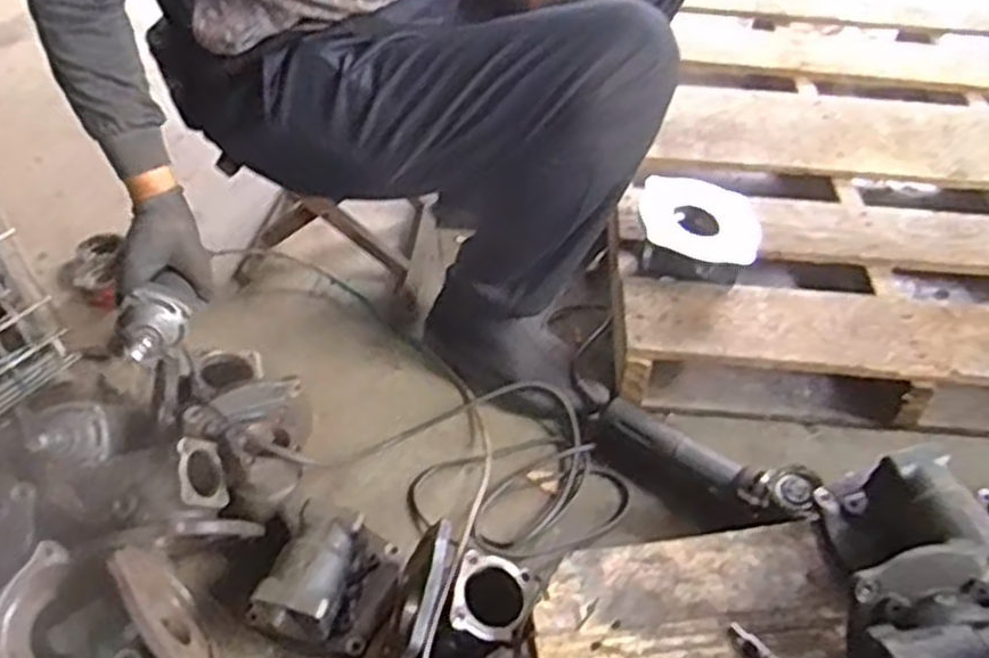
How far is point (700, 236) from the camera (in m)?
1.119
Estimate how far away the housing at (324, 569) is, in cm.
88.5
